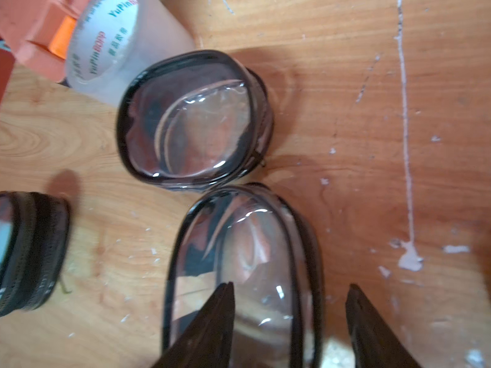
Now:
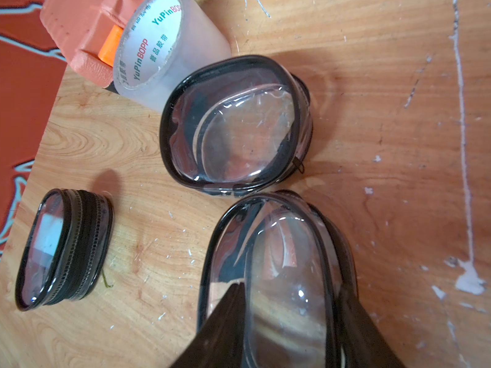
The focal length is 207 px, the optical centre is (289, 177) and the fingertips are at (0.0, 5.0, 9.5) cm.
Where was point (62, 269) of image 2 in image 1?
[11, 277]
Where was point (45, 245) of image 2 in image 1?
out of view
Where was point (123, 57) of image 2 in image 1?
[77, 50]
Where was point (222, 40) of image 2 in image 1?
[185, 35]
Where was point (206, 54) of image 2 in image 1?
[166, 48]
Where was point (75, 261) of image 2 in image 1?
[27, 268]
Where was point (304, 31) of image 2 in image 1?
[266, 29]
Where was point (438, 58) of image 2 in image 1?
[385, 57]
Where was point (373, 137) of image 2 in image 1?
[328, 131]
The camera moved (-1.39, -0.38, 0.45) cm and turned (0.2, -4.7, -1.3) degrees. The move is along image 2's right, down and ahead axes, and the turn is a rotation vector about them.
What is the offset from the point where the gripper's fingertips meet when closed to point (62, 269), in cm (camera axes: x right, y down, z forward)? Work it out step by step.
In image 1: (11, 277)
Lens distortion: small
Corrected for the turn = (11, 277) rotated by (-0.2, 4.7, 1.3) degrees = (52, 263)
Disparity in x = 52 − 62 = -10 px
Pixels from centre = 52 − 289 = -237 px
Depth = (focal length × move right − pixels from centre × move ahead) ÷ disparity = (207 × (-1.39) − (-237) × 0.45) ÷ (-10) = (-287.73 − (-106.65)) ÷ (-10) = -181.08 ÷ (-10) = 18.1 cm
Right of the camera ≈ -20.0 cm
Down from the camera ≈ 7.5 cm
Offset = (right, down, depth) − fingertips = (-20.0, 7.5, 18.1) − (0.0, 5.0, 9.5) = (-20.0, 2.5, 8.6) cm
Between the fingers? no
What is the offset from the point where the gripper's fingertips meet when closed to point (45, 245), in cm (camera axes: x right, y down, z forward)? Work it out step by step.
In image 1: out of view, so can't triangulate
Depth ≈ 18.4 cm
Right of the camera ≈ -21.7 cm
Down from the camera ≈ 5.6 cm
Offset = (right, down, depth) − fingertips = (-21.7, 5.6, 18.4) − (0.0, 5.0, 9.5) = (-21.7, 0.6, 8.9) cm
Between the fingers? no
